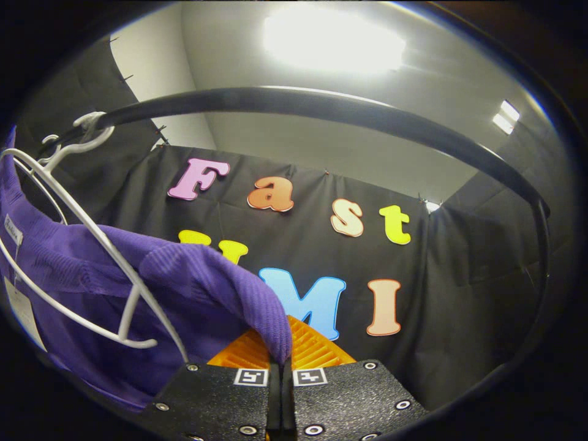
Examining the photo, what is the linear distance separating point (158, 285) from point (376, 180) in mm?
2928

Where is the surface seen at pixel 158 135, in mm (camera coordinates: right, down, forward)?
(-935, -693, 1025)

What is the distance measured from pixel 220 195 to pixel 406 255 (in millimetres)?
968

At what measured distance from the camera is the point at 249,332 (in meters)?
0.10

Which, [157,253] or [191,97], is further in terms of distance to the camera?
[157,253]

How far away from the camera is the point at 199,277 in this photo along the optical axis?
117 mm

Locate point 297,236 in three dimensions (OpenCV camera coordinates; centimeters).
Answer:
(1.5, 7.8, 83.6)

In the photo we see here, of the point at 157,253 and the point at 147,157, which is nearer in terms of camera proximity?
the point at 157,253

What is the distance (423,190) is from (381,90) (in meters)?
1.91

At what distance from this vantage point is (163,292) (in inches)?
4.79

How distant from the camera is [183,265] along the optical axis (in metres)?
0.12

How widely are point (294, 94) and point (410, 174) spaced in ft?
9.46

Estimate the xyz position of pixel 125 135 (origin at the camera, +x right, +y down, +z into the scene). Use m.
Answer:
(-0.974, -0.584, 0.731)

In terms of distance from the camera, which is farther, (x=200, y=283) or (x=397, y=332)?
(x=397, y=332)

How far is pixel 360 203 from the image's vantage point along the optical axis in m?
1.02

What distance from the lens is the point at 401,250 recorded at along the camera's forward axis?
859mm

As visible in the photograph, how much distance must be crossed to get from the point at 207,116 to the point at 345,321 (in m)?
2.71

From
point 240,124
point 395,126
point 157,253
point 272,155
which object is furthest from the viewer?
point 272,155

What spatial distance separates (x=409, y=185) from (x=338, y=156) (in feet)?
3.95

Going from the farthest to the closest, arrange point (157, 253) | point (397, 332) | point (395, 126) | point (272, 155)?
1. point (272, 155)
2. point (397, 332)
3. point (157, 253)
4. point (395, 126)

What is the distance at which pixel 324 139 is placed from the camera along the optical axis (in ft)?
7.17

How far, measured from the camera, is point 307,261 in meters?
0.78

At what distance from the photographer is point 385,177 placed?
253.6cm
